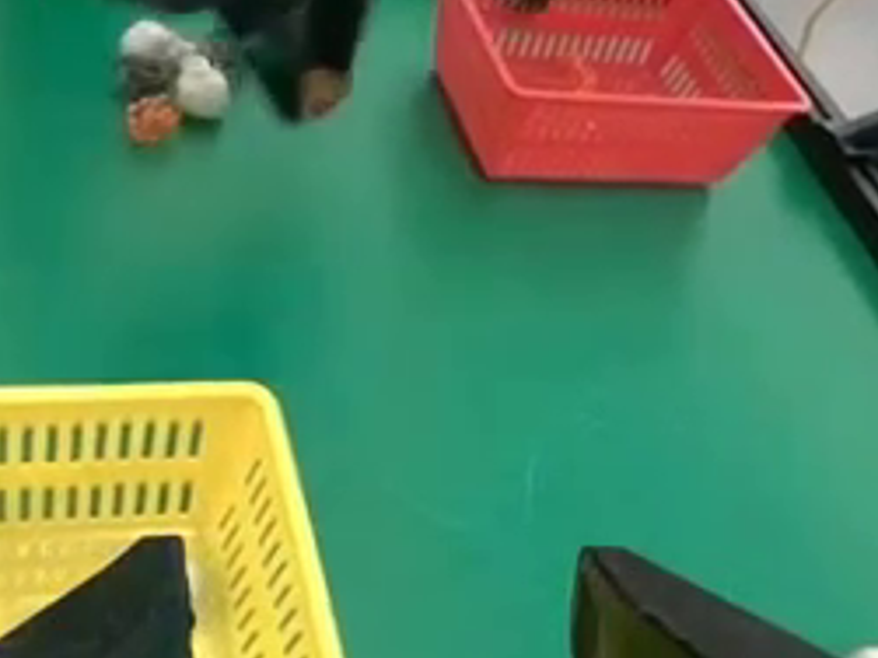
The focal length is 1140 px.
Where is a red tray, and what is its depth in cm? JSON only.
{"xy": [603, 57], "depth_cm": 61.2}
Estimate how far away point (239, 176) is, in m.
0.49
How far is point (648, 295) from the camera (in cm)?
49.6
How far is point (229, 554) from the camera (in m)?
0.34
